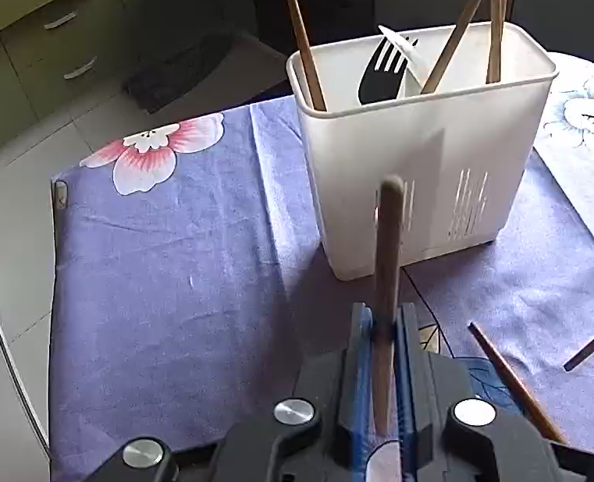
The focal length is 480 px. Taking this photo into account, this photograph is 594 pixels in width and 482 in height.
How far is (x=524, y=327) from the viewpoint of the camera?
0.306m

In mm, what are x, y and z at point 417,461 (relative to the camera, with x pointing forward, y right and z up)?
(74, 19, -38)

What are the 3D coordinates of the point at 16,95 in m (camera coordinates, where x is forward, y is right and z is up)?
(1.508, -1.068, 0.500)

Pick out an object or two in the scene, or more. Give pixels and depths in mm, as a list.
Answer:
- black fork (382,72): 270 mm
- table (166,285): 369 mm
- light wooden chopstick (386,269): 112 mm
- white utensil holder (424,152): 252 mm

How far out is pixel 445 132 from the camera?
0.795 ft

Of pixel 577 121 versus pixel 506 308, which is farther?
pixel 577 121

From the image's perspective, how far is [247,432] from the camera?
79 mm

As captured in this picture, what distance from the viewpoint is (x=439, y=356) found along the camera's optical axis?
9.9cm

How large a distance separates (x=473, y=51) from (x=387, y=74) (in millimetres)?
58

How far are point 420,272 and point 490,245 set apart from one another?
62 mm

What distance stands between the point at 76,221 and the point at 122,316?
125 mm

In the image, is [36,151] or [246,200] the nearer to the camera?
[246,200]

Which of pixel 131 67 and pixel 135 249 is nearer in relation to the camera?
pixel 135 249

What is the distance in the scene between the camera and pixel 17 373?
1.135 meters

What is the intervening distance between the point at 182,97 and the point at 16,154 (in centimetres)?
72.8

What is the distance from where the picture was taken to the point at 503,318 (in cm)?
31.3

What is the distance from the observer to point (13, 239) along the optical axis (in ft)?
4.666

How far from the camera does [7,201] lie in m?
1.534
